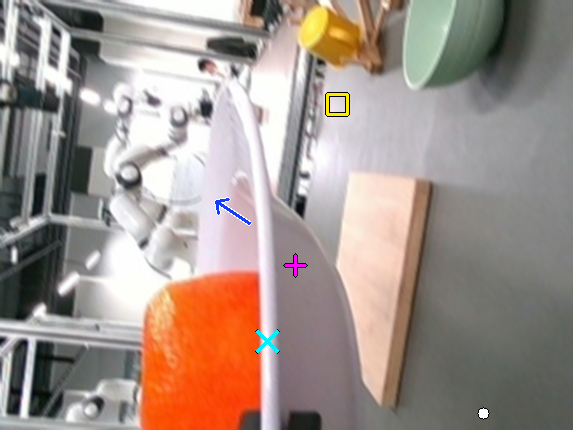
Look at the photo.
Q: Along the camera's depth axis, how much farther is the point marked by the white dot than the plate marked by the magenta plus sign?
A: 316 mm farther.
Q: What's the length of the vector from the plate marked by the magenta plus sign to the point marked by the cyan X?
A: Straight line: 35 mm.
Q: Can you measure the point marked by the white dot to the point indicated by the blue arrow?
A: They're about 300 mm apart.
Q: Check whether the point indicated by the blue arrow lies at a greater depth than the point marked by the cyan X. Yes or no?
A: Yes.
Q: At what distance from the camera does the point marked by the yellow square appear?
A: 1251 mm, roughly.
